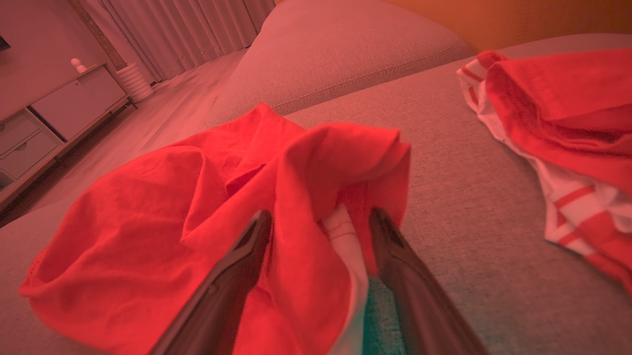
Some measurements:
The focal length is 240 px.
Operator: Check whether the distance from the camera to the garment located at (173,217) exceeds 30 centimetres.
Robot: No
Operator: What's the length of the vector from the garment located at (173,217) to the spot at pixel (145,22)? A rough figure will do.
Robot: The distance is about 394 centimetres.
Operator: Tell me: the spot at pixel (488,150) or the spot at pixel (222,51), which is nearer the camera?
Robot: The spot at pixel (488,150), it seems.
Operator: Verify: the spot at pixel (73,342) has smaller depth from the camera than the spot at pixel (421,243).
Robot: No
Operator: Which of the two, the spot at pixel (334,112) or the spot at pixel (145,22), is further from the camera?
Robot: That would be the spot at pixel (145,22).
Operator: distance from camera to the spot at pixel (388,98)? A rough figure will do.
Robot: Estimated at 25 centimetres.
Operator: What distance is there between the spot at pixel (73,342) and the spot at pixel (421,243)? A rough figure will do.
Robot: approx 22 centimetres
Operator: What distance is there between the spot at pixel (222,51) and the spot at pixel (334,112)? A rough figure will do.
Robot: The distance is about 355 centimetres.
